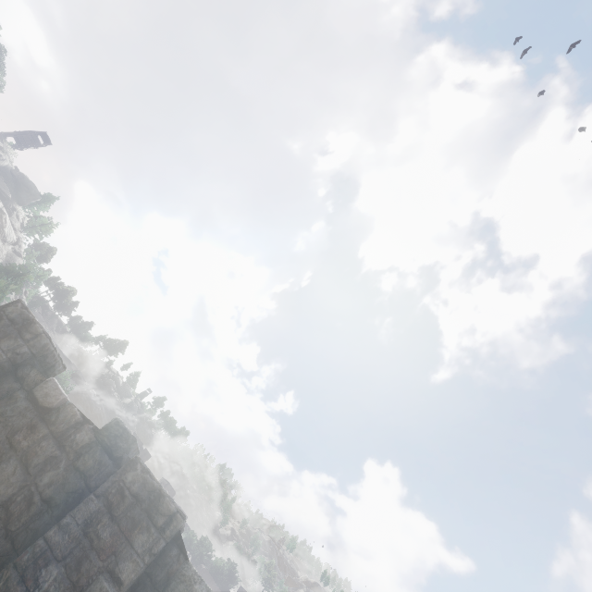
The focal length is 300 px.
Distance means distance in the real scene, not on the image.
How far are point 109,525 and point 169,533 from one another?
2.76ft

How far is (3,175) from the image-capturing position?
61.2 meters

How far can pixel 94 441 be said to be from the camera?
5176 millimetres

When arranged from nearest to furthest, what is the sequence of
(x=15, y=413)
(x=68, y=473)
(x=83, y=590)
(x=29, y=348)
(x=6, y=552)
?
(x=83, y=590) < (x=6, y=552) < (x=68, y=473) < (x=15, y=413) < (x=29, y=348)

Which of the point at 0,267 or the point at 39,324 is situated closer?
the point at 39,324

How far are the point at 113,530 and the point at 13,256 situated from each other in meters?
75.0

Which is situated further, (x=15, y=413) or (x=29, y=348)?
(x=29, y=348)

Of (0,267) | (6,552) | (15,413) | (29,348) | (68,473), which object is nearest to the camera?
(6,552)

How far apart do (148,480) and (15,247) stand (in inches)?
3010

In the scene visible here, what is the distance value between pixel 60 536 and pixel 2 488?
1358mm

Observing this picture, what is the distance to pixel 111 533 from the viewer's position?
4176 mm

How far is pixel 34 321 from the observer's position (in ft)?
19.5

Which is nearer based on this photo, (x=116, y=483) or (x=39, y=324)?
(x=116, y=483)

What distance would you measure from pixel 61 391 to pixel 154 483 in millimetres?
2551

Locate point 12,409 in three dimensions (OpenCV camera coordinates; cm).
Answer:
(-496, 198, 518)

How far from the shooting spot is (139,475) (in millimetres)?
4695

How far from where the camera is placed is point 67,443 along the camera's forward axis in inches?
199

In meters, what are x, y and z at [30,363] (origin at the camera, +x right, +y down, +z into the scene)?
(-5.20, 1.32, 5.81)

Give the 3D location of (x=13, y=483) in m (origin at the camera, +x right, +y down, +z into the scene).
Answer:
(-4.34, 2.87, 4.54)

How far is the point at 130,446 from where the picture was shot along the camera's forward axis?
17.2 ft

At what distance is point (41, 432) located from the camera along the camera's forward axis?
506 centimetres

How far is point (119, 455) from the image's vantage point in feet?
16.8

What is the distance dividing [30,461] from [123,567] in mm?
2334
